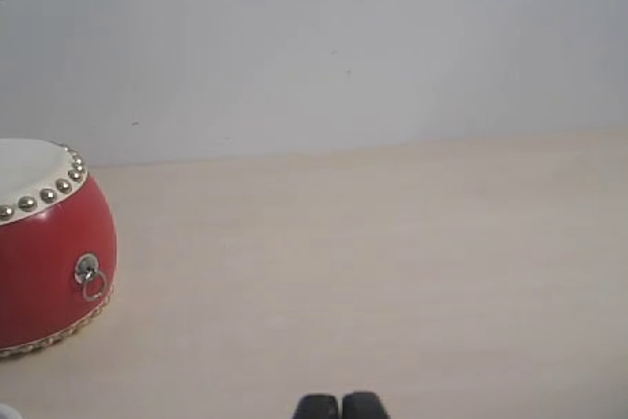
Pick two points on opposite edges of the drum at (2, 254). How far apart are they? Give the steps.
Physical size ≈ 14.0 cm
Opposite edges: (2, 139), (2, 357)
Size in pixels = 357 − 139 = 218 px
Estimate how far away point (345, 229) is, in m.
0.539
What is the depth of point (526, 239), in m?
0.521
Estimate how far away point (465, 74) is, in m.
0.647
